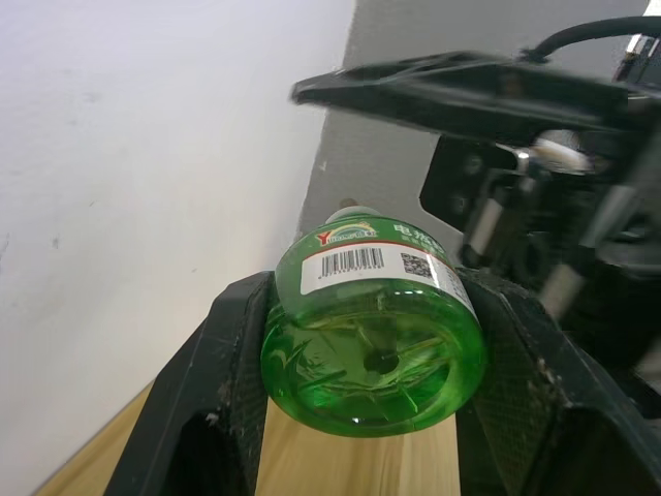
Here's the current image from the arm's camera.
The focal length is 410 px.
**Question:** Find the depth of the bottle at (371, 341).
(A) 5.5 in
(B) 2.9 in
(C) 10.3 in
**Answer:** (B)

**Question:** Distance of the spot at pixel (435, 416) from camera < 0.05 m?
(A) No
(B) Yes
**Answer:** (A)

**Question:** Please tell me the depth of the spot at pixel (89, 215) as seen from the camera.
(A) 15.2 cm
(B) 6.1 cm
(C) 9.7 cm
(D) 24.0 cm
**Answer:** (D)

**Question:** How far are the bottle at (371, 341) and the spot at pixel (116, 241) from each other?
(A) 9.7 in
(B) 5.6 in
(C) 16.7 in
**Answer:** (A)

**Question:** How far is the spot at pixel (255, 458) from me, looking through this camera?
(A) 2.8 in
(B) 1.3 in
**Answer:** (A)

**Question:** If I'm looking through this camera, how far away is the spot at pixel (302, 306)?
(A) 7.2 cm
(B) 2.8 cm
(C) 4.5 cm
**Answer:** (A)

